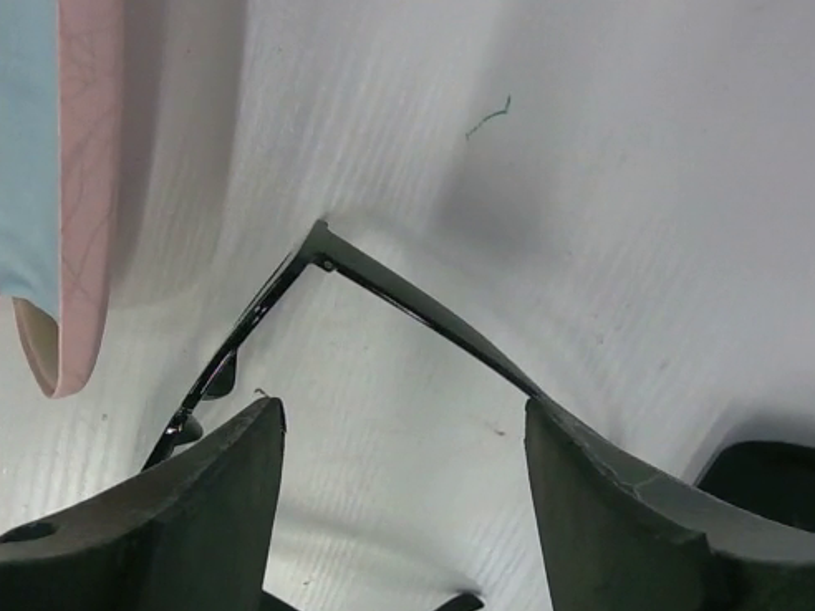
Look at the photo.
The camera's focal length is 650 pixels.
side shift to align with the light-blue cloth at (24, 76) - left by 10.2 cm
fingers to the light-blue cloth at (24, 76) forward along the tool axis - 8.1 cm
